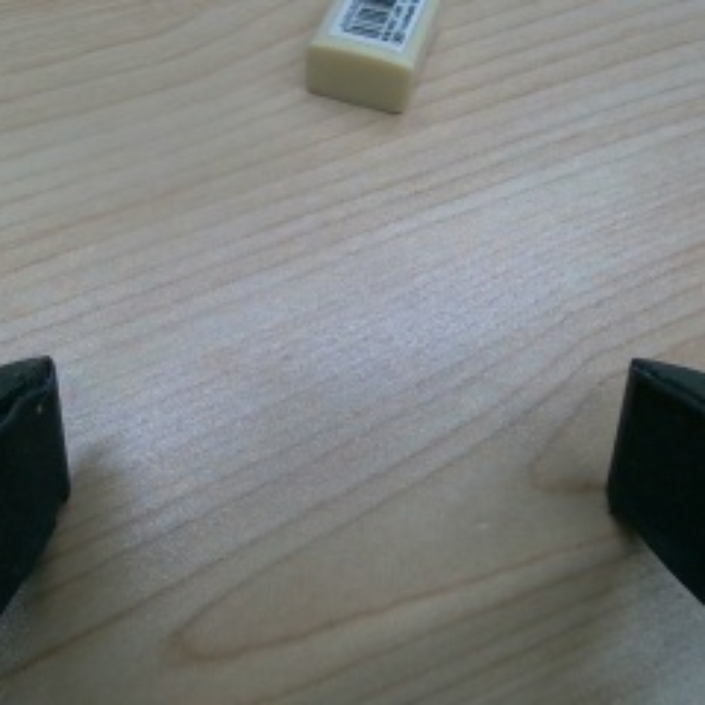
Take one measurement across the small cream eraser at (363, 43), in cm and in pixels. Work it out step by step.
Actual size ≈ 2.2 cm
Opposite edges: (319, 33), (421, 58)
Apparent size = √((421 − 319)² + (58 − 33)²) = 105 px
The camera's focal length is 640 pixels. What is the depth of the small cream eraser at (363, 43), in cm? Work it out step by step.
Depth = focal length × actual size ÷ apparent size = 640 × 2.2 ÷ 105 = 13.4 cm
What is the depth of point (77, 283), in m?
0.119
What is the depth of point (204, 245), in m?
0.123
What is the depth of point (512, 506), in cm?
10.0
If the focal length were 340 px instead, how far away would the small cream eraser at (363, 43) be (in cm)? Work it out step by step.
Depth = focal length × actual size ÷ apparent size = 340 × 2.2 ÷ 105 = 7.1 cm
